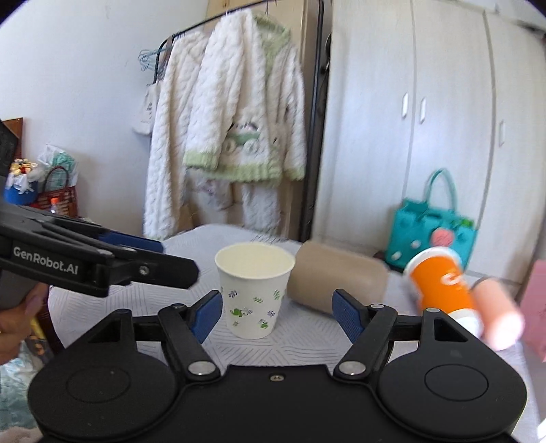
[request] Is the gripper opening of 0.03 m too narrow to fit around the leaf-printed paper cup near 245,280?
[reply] yes
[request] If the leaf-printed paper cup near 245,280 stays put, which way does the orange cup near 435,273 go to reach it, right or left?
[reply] left
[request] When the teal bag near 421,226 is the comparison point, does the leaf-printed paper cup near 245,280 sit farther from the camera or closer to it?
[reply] closer
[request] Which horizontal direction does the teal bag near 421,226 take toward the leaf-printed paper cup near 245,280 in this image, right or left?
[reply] left
